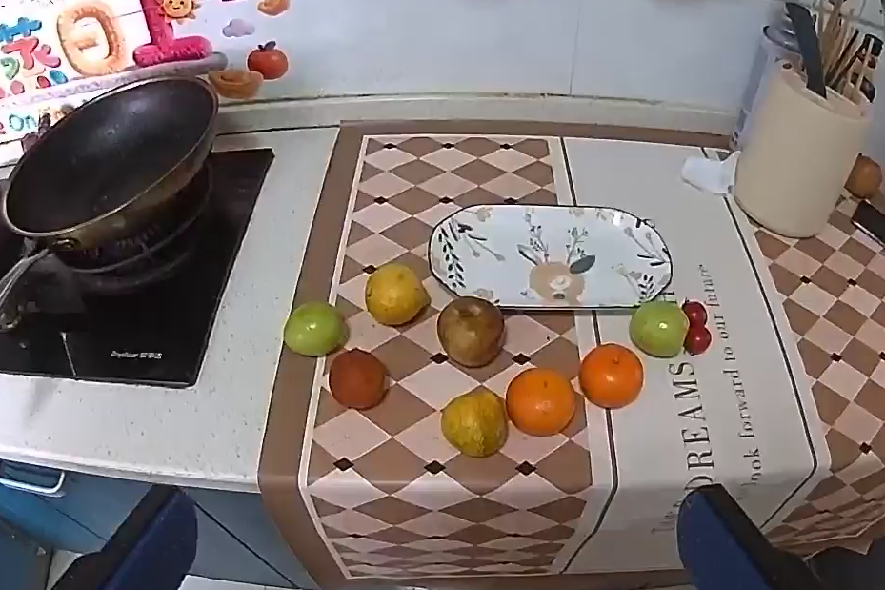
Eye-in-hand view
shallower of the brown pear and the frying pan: The brown pear.
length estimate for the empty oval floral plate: 28 cm.
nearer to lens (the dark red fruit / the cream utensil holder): The dark red fruit.
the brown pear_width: 6 cm.
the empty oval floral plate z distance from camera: 66 cm.
